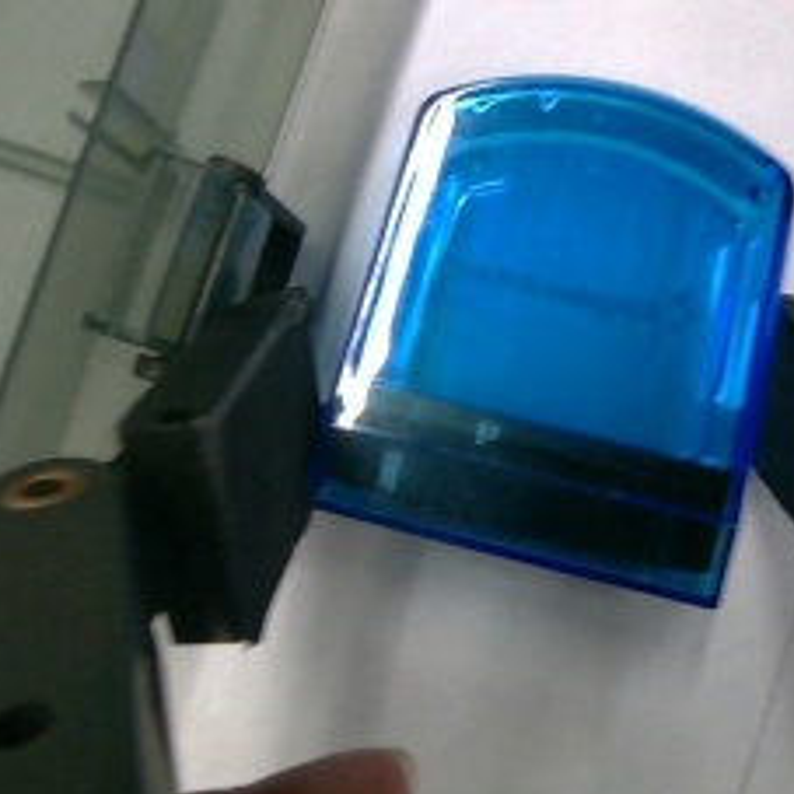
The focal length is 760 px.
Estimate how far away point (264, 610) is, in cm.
7.6
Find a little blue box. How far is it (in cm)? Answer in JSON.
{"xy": [561, 330], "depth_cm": 9.1}
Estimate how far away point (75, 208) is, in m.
0.072
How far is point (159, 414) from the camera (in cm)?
6.6
